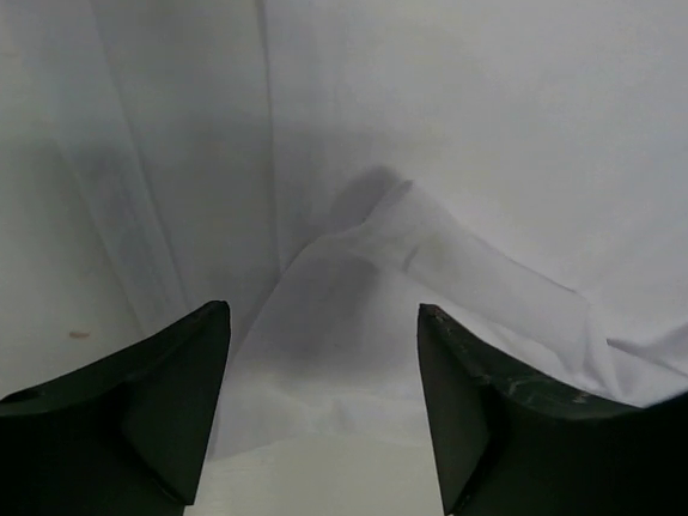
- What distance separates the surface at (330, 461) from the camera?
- about 25.3 cm
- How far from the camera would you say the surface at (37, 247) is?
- about 14.4 cm
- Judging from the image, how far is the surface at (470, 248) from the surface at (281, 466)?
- about 15.3 cm
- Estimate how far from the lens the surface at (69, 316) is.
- about 16.1 cm
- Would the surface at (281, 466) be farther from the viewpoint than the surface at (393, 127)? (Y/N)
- Y
